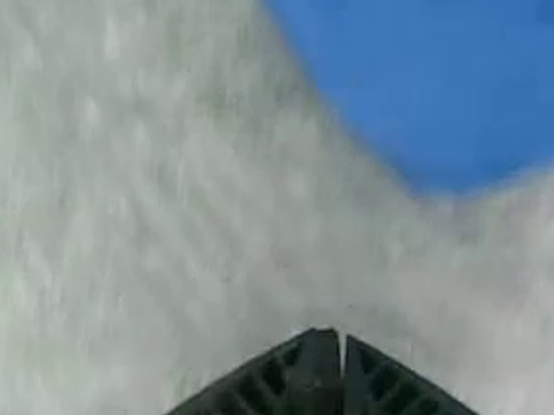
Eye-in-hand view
Question: Determine the distance from the spot at column 218, row 10 to the spot at column 300, row 300. Give it in centimetres.
Answer: 8.1 cm

Question: depth from camera for the spot at column 151, row 394
Give it in centimetres.
Answer: 26.1 cm

Question: I'm wondering how far the spot at column 543, row 322 is from the spot at column 151, row 394. Give it in centimetres.
Answer: 11.4 cm

Question: Are the camera and the spot at column 273, row 85 separated by more than 9 cm? Write 1 for yes and 0 for no.
Answer: 1

Question: The spot at column 218, row 10 is how far from the camera (centimetres)?
Answer: 22.9 cm

